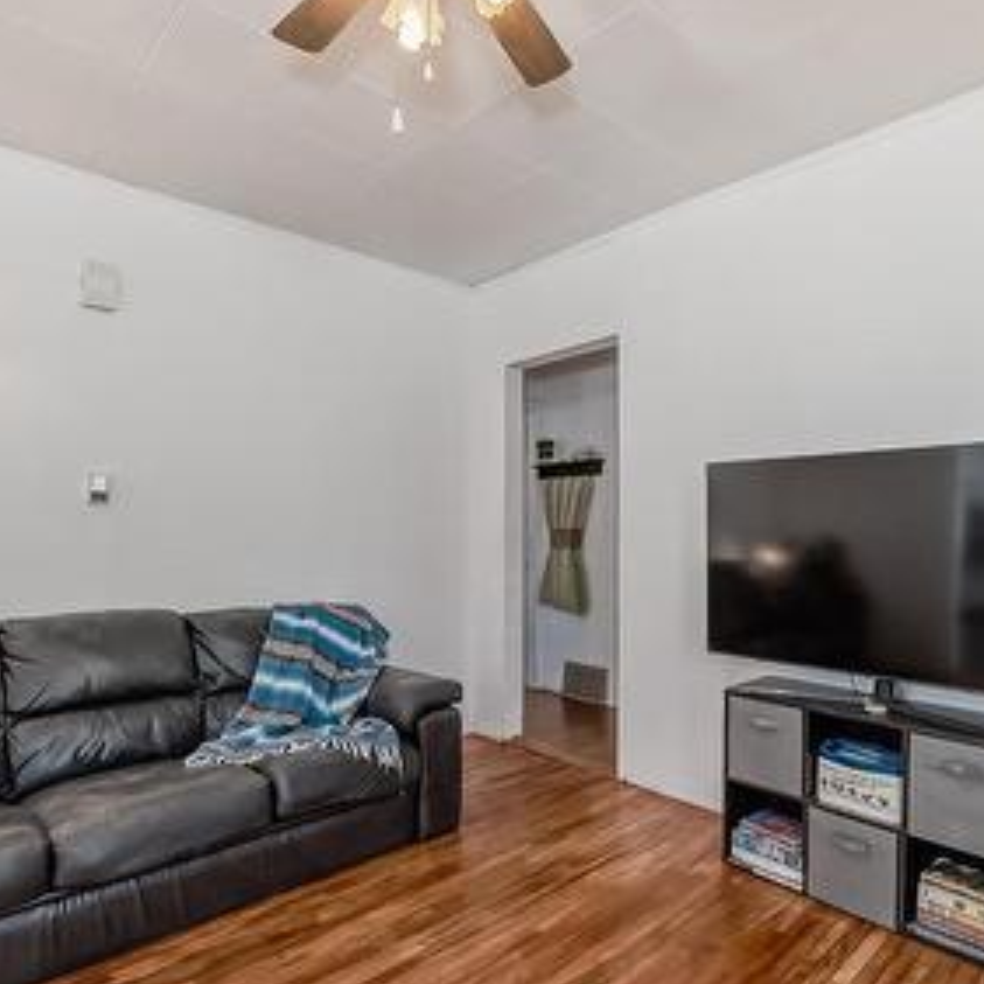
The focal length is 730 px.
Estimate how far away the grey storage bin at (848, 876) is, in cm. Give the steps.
Endpoints: (809, 809), (896, 928)
Real span ≈ 47.7 cm
Span in pixels = √((896 - 809)² + (928 - 809)²) = 147 px
Distance from the camera = focal length × real span / span in pixels = 730 × 47.7 / 147 = 236.9 cm
